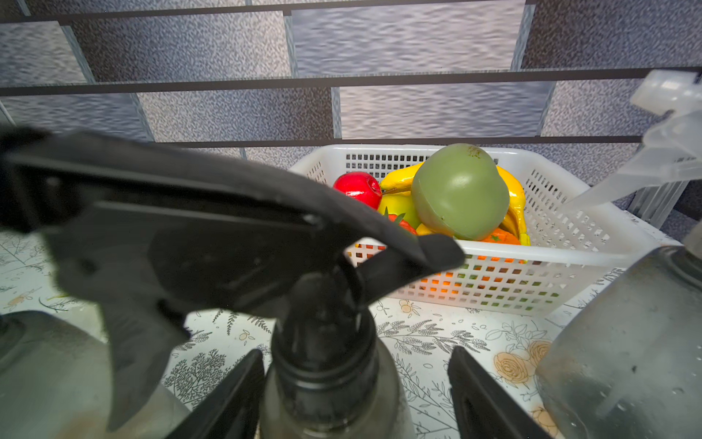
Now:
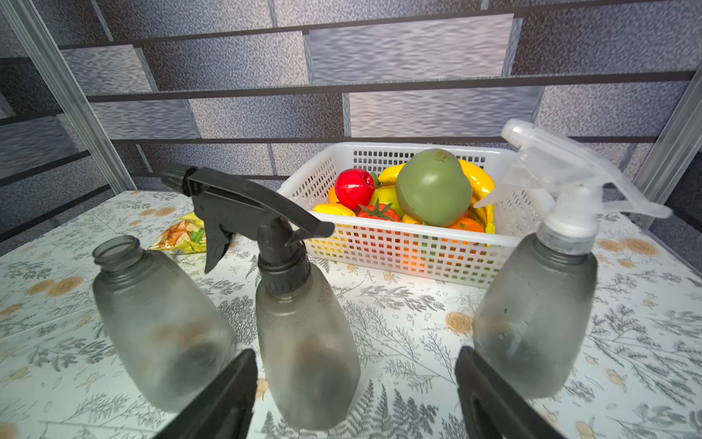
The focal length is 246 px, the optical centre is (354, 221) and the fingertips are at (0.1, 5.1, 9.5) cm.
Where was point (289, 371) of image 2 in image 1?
out of view
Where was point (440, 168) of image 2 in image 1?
[474, 166]
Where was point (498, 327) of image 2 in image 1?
[599, 387]
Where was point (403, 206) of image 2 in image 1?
[424, 217]
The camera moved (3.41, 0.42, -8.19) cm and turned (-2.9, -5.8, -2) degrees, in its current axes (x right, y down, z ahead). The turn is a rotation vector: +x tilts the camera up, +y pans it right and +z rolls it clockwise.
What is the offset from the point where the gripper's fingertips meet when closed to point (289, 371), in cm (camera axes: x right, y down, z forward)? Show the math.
In image 1: out of view, so can't triangulate
Estimated depth ≈ 17.0 cm
Right of the camera ≈ -4.5 cm
Down from the camera ≈ 9.7 cm
Offset = (right, down, depth) − fingertips = (-4.5, 9.7, 17.0) − (0.1, 5.1, 9.5) = (-4.6, 4.6, 7.5) cm
Would the fingertips close on that exact spot? no
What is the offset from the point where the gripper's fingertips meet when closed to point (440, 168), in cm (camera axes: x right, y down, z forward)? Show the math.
In image 1: (474, 166)
Lens distortion: small
Corrected for the turn = (474, 166) rotated by (2.9, 5.8, 2) degrees = (511, 154)
Disparity in x = 511 − 440 = 71 px
Pixels from centre = 511 − 354 = 157 px
Depth = (focal length × move right − pixels from centre × move ahead) / disparity = (246 × 3.41 − 157 × (-8.19)) / 71 = (838.86 − (-1285.83)) / 71 = 2124.69 / 71 = 29.9 cm
Right of the camera ≈ 10.5 cm
Down from the camera ≈ -6.0 cm
Offset = (right, down, depth) − fingertips = (10.5, -6.0, 29.9) − (0.1, 5.1, 9.5) = (10.4, -11.1, 20.4) cm
Would the fingertips close on that exact spot? no
